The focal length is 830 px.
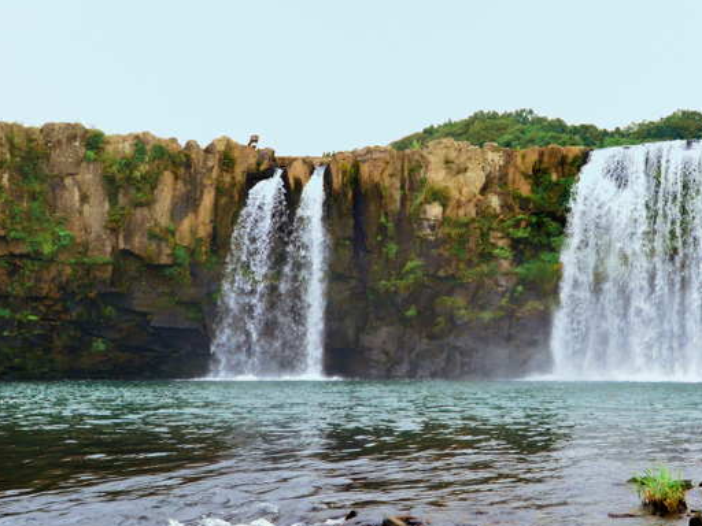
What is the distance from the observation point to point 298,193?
4596 cm

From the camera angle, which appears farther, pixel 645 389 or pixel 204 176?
pixel 204 176

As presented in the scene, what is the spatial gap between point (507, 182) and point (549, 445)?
30892 mm

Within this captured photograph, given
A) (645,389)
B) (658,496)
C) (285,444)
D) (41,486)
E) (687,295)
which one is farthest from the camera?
(687,295)

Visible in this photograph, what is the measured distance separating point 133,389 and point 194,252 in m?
11.9

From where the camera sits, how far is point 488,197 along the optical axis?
1742 inches

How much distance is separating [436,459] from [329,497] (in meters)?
3.53

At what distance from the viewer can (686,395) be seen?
27.1 m

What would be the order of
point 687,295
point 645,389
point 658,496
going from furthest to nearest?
point 687,295, point 645,389, point 658,496

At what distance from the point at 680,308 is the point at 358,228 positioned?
1726 centimetres

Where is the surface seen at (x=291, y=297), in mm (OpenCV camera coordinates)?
(-3202, 1911, 45440)

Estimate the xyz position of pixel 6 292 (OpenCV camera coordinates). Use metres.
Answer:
(-17.92, 1.56, 44.30)

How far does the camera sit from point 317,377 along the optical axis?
4456 centimetres

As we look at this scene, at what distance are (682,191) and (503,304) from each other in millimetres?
10546

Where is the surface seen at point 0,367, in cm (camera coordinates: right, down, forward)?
(-1838, 554, 4463)

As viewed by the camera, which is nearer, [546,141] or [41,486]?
[41,486]

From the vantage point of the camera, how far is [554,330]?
43055 millimetres

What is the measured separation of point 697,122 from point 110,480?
76.3 metres

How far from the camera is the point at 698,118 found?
256 feet

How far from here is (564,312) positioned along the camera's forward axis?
42900 millimetres

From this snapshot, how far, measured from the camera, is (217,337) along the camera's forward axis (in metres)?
45.4

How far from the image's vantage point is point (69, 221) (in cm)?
4478

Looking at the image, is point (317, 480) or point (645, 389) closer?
point (317, 480)
